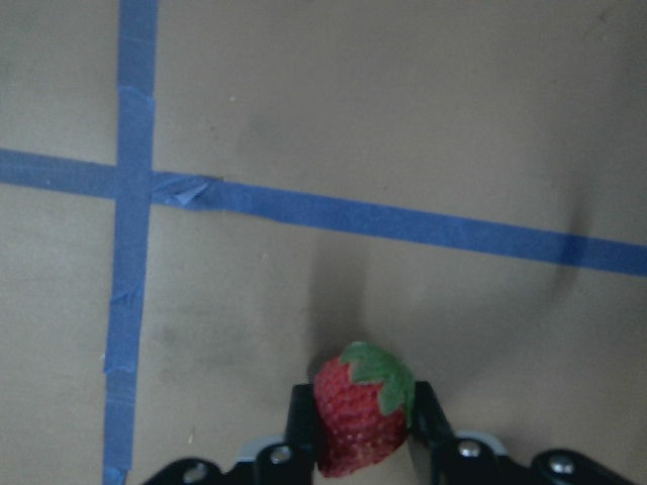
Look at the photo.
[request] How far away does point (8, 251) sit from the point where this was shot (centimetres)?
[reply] Estimated at 14.2 cm.
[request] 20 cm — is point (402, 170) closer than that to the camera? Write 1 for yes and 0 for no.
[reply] 1
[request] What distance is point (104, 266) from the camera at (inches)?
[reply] Around 5.7 in.
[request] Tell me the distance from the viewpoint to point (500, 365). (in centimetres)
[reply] The camera is 15.8 cm from point (500, 365).
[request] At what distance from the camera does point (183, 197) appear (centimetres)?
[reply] I'd say 13.9 cm.
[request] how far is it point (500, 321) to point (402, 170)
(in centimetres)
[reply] 6.1 cm
